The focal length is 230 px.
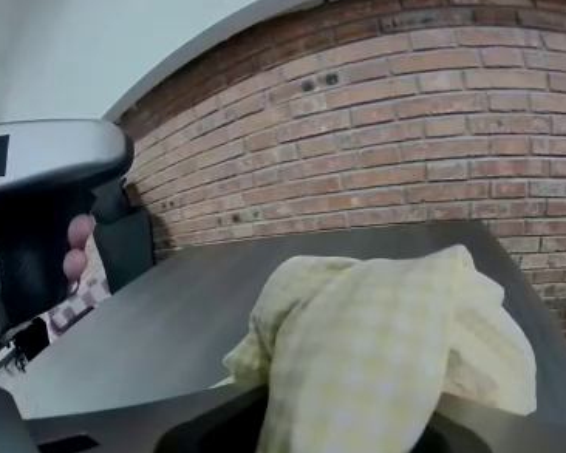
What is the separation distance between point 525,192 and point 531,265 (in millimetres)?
236

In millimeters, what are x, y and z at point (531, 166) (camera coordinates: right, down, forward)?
(625, -188, 404)

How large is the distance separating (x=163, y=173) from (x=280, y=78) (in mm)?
638

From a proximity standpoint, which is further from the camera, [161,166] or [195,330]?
[161,166]

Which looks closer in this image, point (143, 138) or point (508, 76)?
point (508, 76)

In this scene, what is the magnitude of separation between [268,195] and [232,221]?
0.197 metres

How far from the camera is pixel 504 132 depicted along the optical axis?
0.419 meters

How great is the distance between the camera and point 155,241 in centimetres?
119.1

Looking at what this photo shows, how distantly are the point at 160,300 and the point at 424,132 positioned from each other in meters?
0.828

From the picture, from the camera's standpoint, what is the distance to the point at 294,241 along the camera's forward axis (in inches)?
28.34

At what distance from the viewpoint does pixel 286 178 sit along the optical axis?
0.744 meters

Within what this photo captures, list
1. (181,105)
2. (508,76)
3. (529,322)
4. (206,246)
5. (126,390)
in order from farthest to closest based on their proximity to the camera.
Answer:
(206,246) → (181,105) → (508,76) → (126,390) → (529,322)

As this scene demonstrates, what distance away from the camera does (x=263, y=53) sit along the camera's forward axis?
637mm

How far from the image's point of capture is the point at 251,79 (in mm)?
683

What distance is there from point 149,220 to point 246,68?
2.372 ft

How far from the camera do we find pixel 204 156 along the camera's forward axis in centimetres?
85.9

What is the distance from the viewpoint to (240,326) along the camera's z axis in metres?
0.396

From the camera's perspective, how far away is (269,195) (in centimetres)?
79.2

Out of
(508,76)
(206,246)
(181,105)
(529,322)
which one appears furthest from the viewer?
(206,246)

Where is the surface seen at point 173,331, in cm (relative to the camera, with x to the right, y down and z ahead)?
(-23.1, 20.7, 44.2)

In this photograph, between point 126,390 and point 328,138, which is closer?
point 126,390

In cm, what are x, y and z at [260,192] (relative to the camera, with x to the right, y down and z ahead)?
(-7.6, -11.5, 80.4)

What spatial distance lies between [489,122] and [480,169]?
0.123 metres
